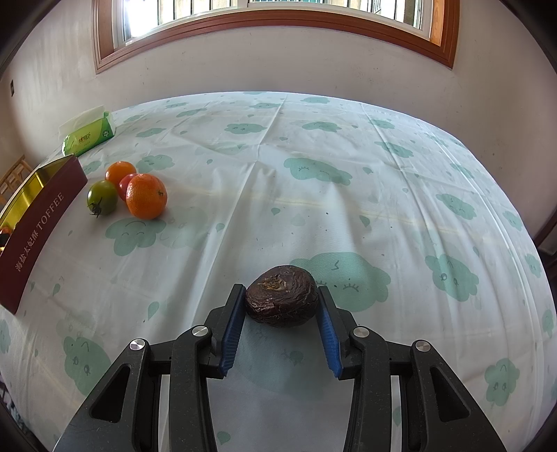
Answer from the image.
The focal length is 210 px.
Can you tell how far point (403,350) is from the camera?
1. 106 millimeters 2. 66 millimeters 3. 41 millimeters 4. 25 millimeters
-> 2
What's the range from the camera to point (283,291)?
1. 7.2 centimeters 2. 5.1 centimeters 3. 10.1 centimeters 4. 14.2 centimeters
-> 3
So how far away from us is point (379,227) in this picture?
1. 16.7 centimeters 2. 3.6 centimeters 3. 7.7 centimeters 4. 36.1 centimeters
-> 1
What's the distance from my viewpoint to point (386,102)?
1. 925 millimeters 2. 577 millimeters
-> 2
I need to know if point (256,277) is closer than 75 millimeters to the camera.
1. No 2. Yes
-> 1
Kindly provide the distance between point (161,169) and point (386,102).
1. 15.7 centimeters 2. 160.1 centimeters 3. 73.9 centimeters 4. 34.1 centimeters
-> 3
